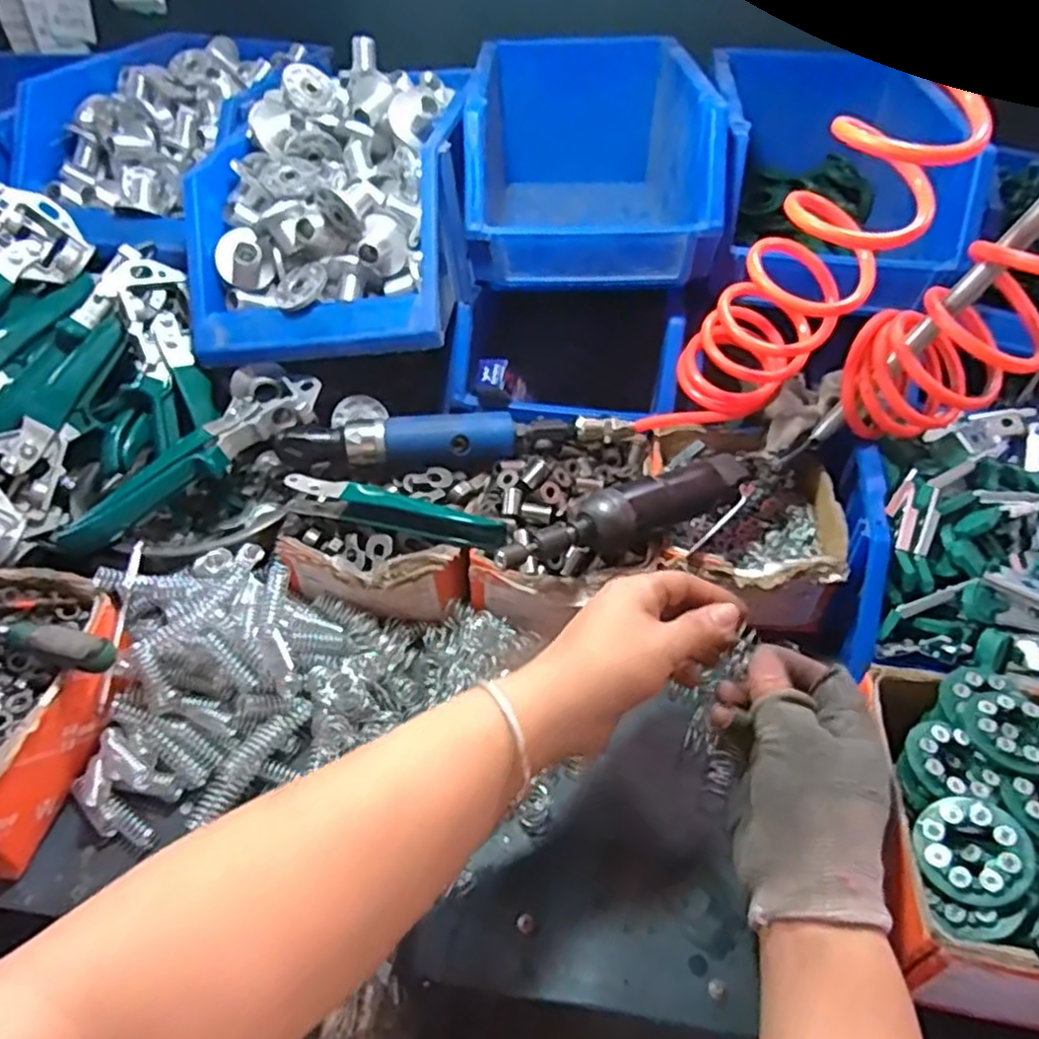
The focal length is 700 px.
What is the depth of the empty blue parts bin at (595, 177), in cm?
66.1
